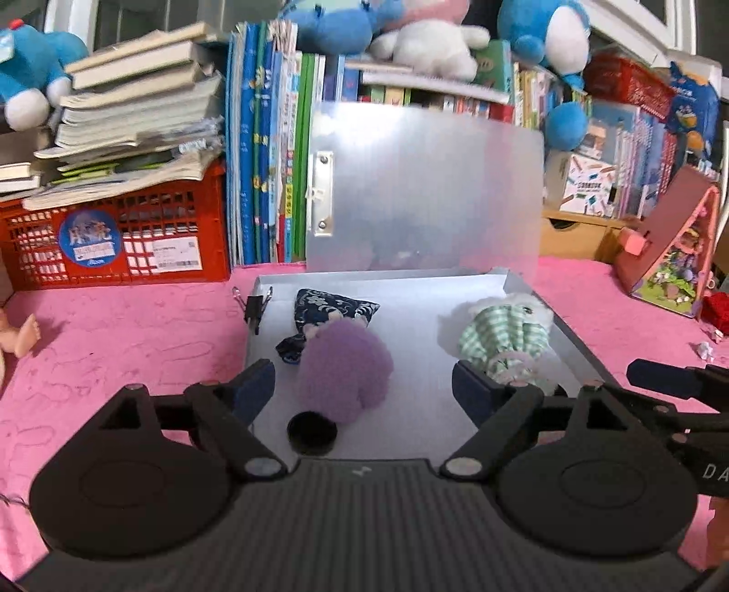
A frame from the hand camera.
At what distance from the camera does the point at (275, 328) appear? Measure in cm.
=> 30.0 centimetres or so.
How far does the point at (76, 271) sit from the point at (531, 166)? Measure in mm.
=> Close to 627 millimetres.
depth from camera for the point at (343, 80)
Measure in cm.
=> Its depth is about 34.5 centimetres.
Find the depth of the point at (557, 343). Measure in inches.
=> 12.2 inches, roughly.
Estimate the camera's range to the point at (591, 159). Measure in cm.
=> I'd say 43.5 centimetres.
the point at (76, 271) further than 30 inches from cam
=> No.
